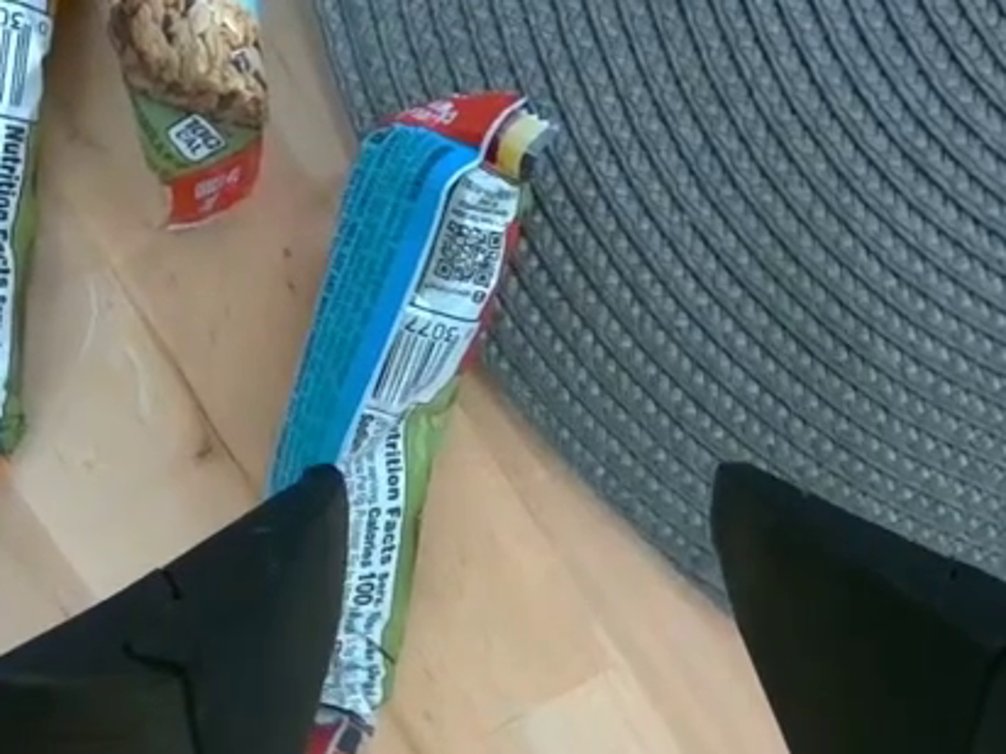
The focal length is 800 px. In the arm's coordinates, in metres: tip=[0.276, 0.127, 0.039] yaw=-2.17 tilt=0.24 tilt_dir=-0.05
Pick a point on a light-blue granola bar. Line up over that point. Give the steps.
Light-blue granola bar: at (404, 389)
Where the gripper would land: (562, 428)
Offset right in the image ≈ -0.026 m
Offset up in the image ≈ 0.012 m
Image right, in the arm's axes = (cos(yaw), sin(yaw)) = (cos(-2.17), sin(-2.17)) = (-0.564, -0.826)
Image up, in the arm's axes = (-sin(yaw), cos(yaw)) = (0.826, -0.564)
Move = offset right × image right + offset up × image up = -0.026 × (-0.564, -0.826) + 0.012 × (0.826, -0.564) = (0.025, 0.015) m
Target = tip + move = (0.276, 0.127) + (0.025, 0.015) = (0.301, 0.142) m
Distance to move = √(0.025² + 0.015²) = 0.029 m
Lined up to begin with (within 0.02 m)? 0.029 ≥ 0.02, so no
